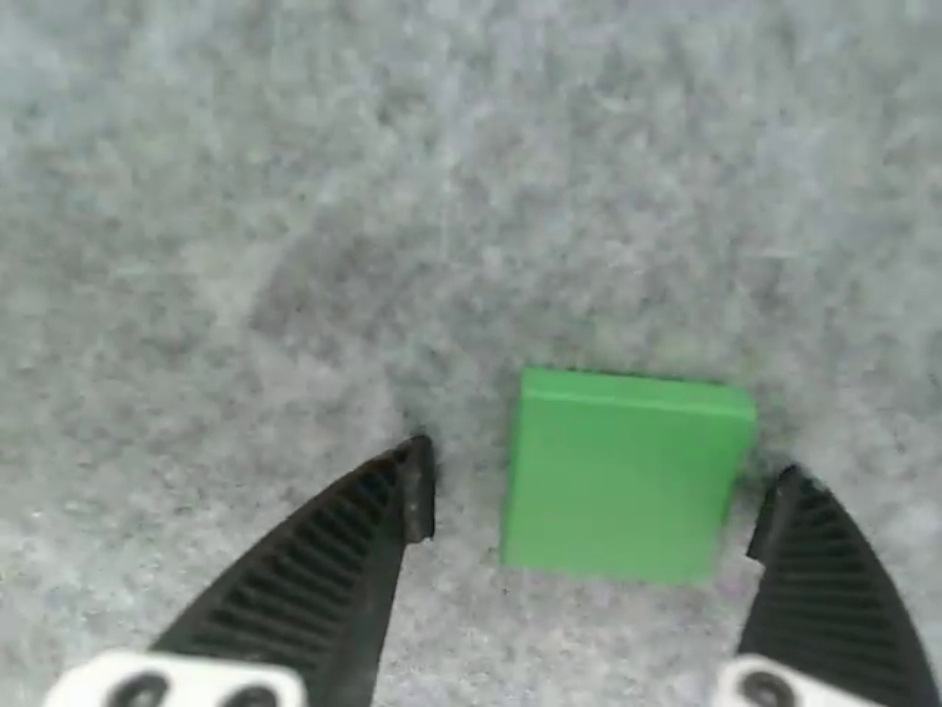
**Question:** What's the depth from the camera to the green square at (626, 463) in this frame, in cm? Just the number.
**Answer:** 10.5

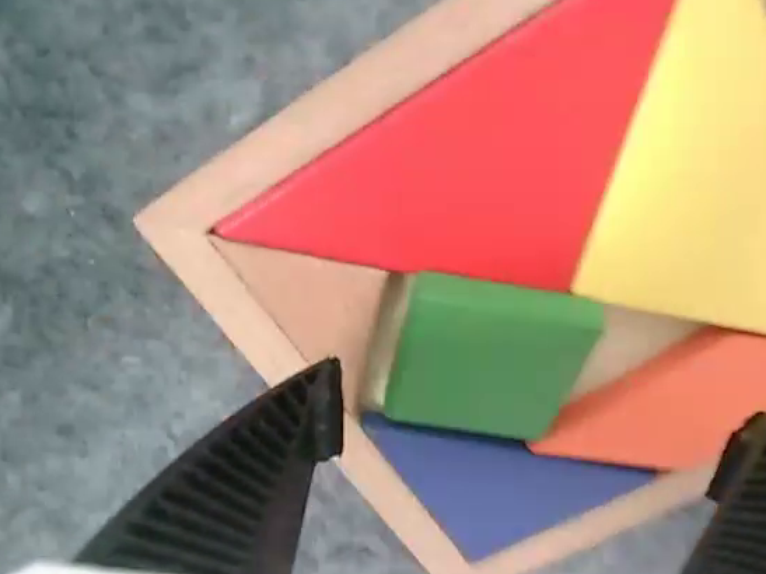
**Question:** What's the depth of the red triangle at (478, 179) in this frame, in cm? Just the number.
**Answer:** 12.0

